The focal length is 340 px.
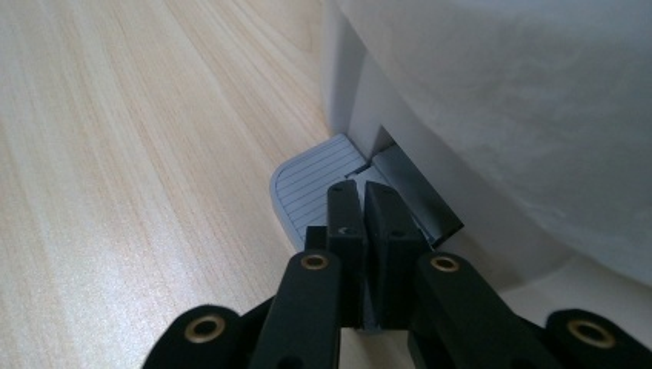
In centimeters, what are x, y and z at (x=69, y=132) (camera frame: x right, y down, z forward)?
(-10.1, -2.0, 13.2)

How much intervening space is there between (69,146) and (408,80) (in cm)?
13.7

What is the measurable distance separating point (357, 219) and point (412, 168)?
2.8 cm

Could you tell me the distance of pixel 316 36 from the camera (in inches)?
6.75

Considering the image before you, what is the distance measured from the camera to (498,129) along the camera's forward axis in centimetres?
3.8

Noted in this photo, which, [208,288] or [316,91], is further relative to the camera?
[316,91]

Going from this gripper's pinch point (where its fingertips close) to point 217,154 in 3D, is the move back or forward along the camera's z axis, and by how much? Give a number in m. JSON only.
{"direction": "forward", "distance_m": 0.022}

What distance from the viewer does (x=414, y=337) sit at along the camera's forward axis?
2.68 inches

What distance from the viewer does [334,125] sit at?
11.5 cm

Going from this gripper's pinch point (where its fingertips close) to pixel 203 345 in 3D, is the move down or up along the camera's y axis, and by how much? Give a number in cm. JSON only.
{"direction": "down", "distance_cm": 1.8}

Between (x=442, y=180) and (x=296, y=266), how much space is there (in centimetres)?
3.8

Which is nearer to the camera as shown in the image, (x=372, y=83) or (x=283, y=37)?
(x=372, y=83)

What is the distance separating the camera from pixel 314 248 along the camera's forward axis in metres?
0.079

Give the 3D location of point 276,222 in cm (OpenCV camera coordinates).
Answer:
(-1.8, 1.4, 12.3)

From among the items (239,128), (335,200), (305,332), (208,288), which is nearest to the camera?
(305,332)

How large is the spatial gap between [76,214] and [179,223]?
0.117ft

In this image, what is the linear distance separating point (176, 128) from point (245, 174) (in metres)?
0.036

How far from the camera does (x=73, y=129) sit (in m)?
0.132

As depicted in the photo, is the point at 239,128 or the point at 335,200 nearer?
the point at 335,200

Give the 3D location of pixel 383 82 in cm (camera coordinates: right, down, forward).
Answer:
(1.5, -2.7, 8.7)

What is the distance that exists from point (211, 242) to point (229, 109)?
59 millimetres

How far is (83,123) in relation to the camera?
0.441 ft

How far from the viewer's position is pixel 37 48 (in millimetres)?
150

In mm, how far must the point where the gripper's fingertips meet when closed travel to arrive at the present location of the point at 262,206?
35

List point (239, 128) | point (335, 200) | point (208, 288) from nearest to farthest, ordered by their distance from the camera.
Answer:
1. point (335, 200)
2. point (208, 288)
3. point (239, 128)

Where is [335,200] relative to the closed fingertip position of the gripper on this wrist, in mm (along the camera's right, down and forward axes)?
(-6, -2, -26)

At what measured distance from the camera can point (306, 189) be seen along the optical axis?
99 millimetres
